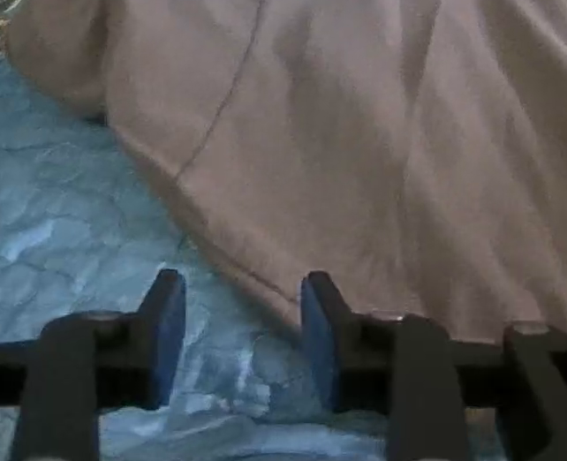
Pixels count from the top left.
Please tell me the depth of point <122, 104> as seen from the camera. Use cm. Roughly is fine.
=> Looks like 26 cm.
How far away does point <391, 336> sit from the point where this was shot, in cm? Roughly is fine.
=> I'd say 10 cm.
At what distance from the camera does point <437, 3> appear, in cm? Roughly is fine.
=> It's 32 cm away.
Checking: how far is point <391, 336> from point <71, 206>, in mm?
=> Approximately 219 mm.
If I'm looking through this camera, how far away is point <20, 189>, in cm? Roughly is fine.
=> 29 cm, roughly.
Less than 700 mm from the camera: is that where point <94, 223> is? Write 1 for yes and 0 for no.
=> 1
